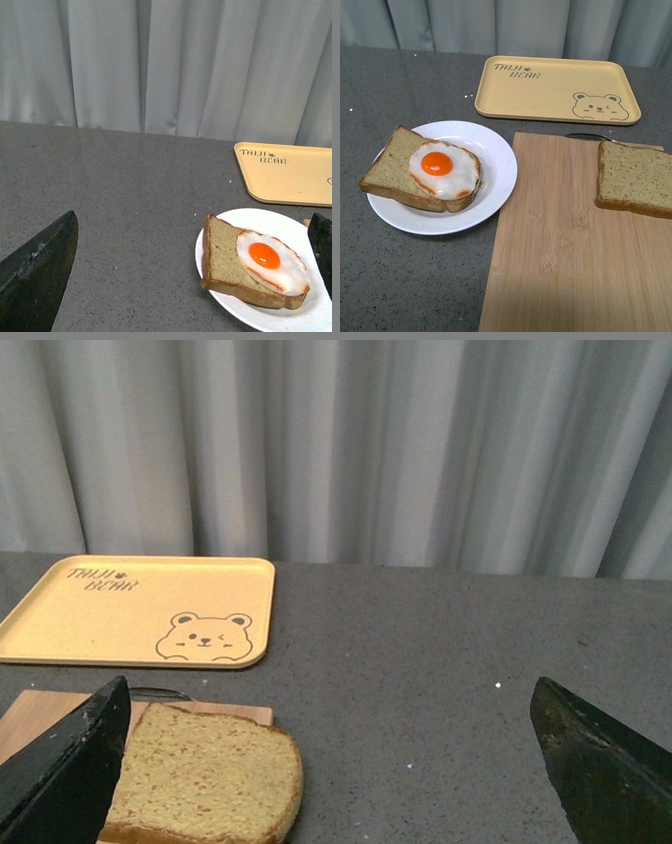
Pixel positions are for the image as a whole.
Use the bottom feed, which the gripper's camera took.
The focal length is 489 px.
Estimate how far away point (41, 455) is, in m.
0.655
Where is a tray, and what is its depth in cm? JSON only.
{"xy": [123, 613], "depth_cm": 60.6}
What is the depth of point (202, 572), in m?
0.695
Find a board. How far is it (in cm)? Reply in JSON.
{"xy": [49, 709], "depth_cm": 44.8}
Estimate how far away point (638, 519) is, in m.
0.656
